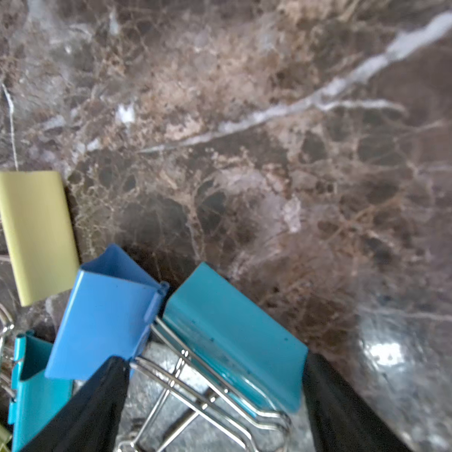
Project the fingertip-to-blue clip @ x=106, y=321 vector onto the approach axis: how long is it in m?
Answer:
0.008 meters
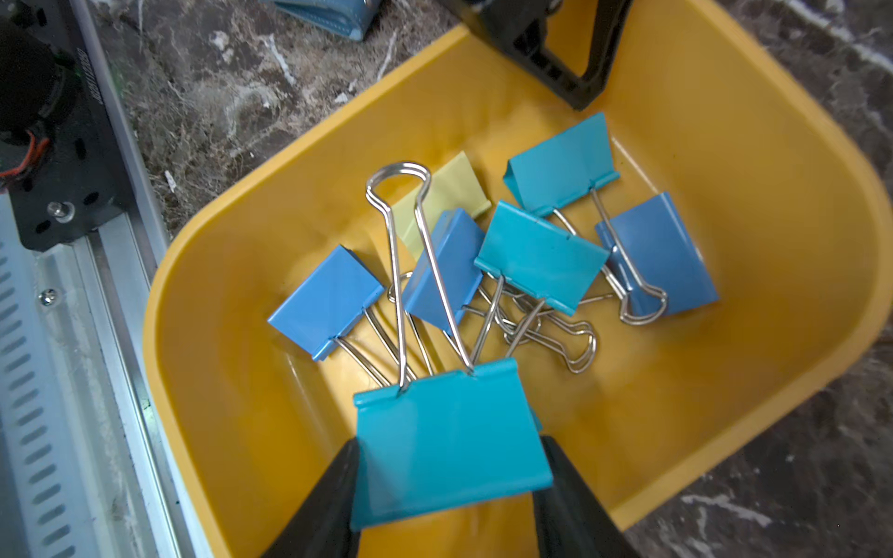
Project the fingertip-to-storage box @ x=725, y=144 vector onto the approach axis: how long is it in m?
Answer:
0.080 meters
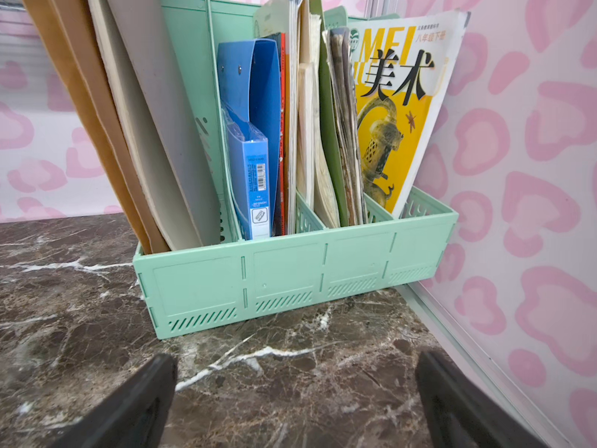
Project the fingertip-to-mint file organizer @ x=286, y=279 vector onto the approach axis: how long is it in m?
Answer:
0.136 meters
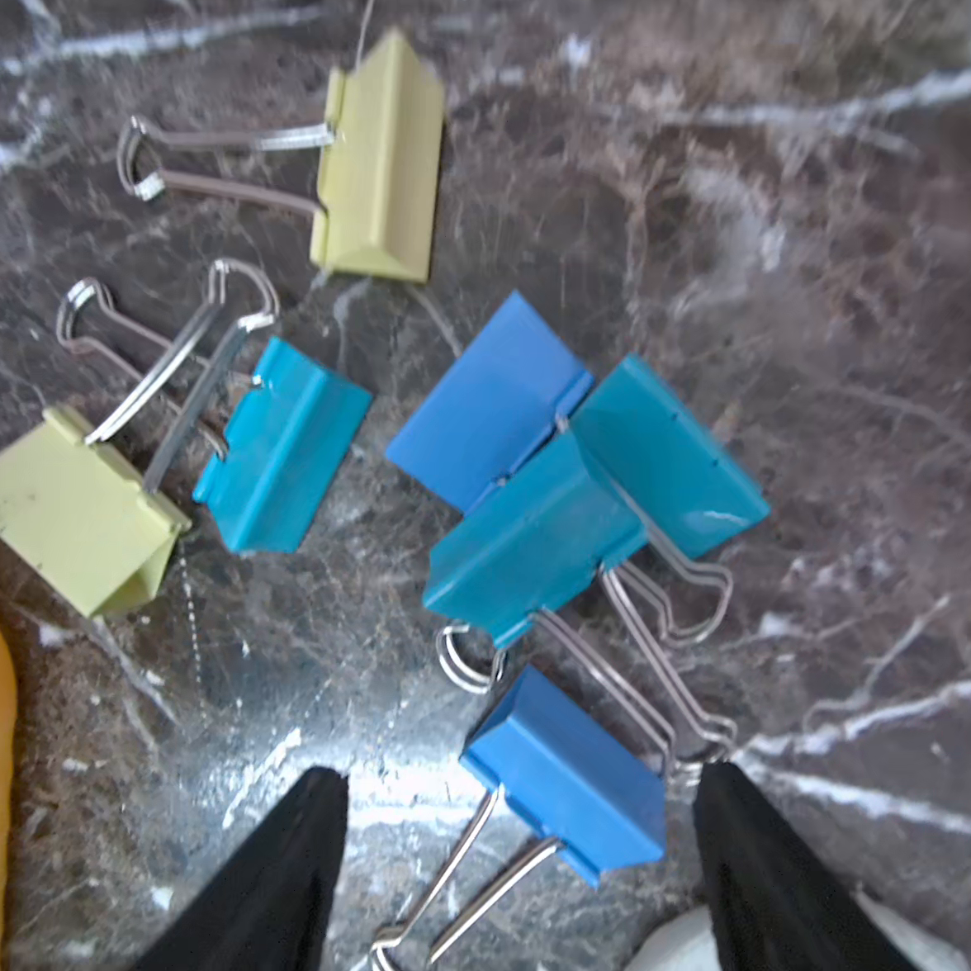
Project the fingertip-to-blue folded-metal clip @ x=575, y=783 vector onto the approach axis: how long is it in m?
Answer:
0.034 meters
